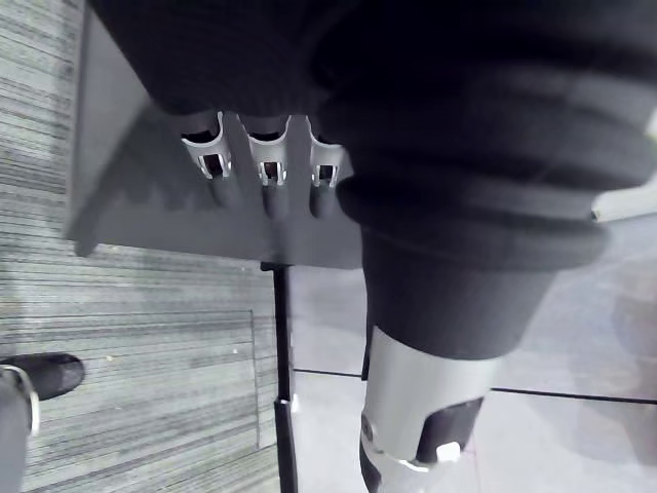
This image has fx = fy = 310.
| d_depth(point 150,255, point 419,437) | 53 cm |
| point 604,166 distance from viewpoint | 5 cm |
| measured distance point 150,255 to point 419,437 | 65 cm |
